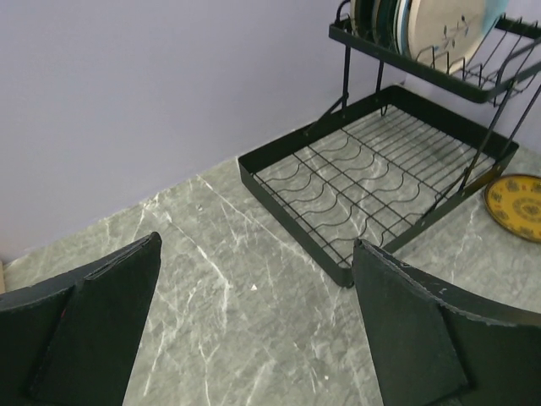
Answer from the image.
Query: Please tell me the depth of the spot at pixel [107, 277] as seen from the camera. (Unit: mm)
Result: around 101 millimetres
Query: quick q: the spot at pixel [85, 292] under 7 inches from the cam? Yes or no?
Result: yes
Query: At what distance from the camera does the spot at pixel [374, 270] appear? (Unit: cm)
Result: around 11.9 centimetres
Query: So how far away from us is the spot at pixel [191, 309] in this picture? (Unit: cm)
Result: around 48.6 centimetres
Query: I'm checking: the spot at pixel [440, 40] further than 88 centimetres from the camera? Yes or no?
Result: no
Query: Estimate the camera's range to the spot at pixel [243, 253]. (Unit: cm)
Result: around 54.4 centimetres
